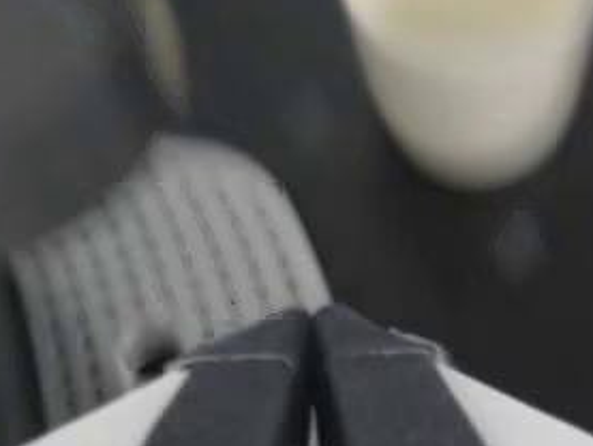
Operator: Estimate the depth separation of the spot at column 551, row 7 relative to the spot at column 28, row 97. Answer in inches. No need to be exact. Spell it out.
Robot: Nine inches
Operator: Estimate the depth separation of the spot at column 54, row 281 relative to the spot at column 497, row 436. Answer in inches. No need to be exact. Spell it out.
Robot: Fourteen inches
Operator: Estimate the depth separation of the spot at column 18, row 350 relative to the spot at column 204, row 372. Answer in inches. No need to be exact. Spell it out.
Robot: Thirteen inches
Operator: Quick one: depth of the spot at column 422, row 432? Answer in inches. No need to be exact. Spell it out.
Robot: Three inches
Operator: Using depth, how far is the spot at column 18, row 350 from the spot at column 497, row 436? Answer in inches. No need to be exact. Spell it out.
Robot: Fourteen inches
